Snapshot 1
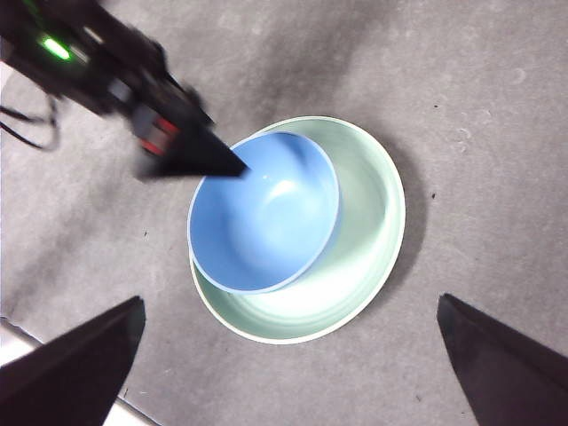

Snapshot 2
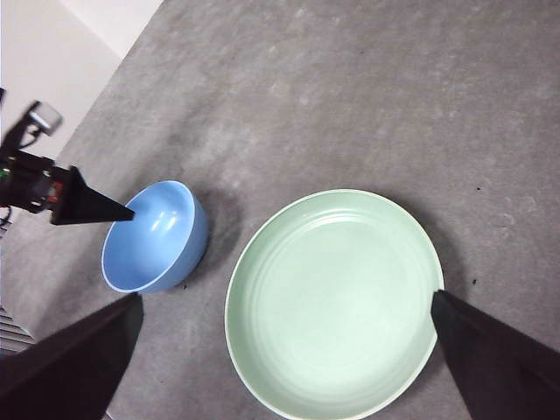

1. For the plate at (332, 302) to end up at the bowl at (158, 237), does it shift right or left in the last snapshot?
left
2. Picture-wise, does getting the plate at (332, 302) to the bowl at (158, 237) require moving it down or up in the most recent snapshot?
up
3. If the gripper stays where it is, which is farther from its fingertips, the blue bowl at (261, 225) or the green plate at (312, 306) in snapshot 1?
the blue bowl
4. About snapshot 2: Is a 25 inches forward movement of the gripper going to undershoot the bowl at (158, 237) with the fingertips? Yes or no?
no
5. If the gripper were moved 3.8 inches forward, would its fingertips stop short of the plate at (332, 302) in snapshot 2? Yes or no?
yes
